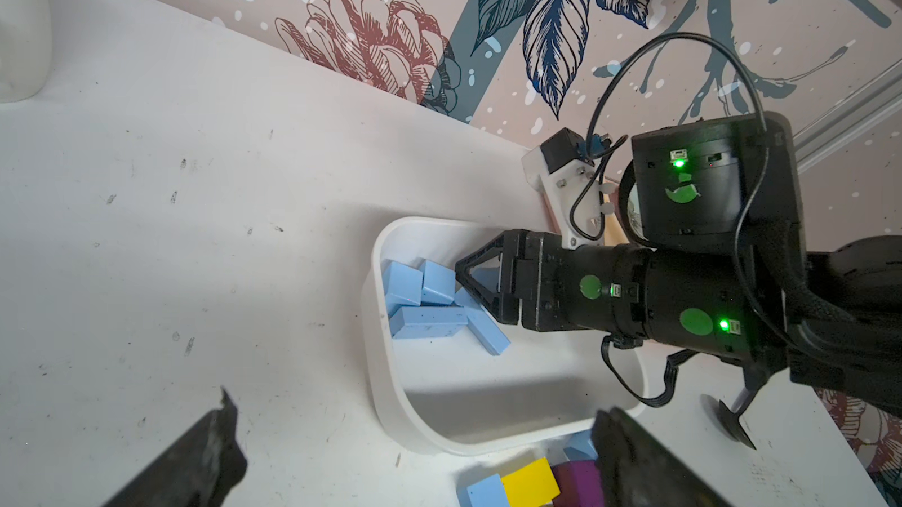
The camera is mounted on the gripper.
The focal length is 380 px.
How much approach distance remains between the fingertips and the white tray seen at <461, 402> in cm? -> Still 14.5 centimeters.
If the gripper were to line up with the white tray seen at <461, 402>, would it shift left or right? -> The white tray seen at <461, 402>? right.
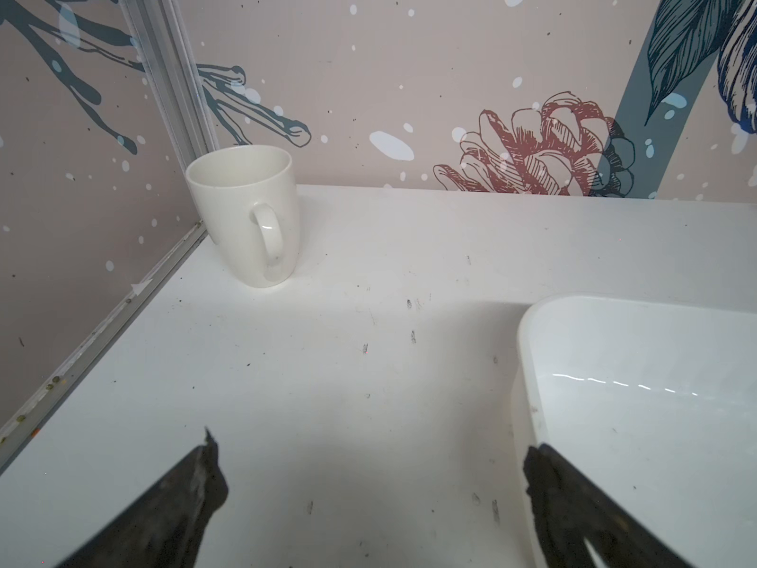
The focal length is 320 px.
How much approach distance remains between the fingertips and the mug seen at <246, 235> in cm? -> Still 17.4 centimeters.
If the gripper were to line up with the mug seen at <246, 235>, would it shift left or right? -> The mug seen at <246, 235>? left.
